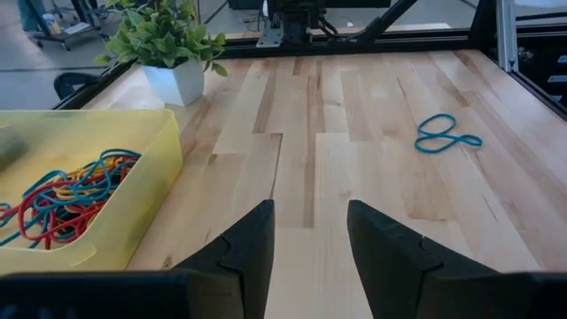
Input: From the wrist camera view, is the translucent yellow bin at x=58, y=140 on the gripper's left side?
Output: Yes.
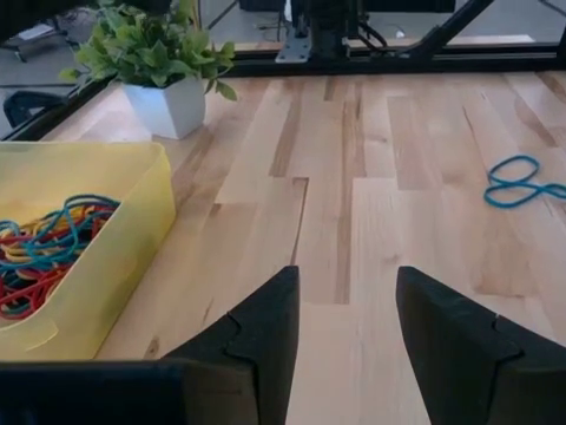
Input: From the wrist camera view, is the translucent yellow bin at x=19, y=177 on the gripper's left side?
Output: Yes.
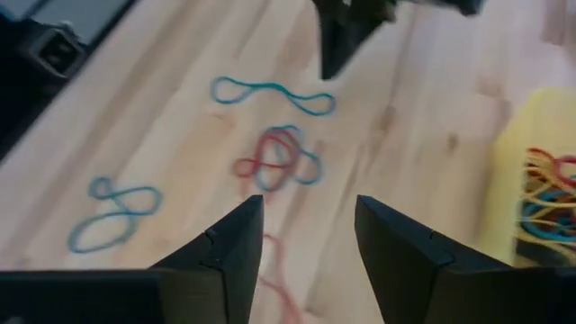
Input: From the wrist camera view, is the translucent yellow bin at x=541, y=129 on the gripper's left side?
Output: No.
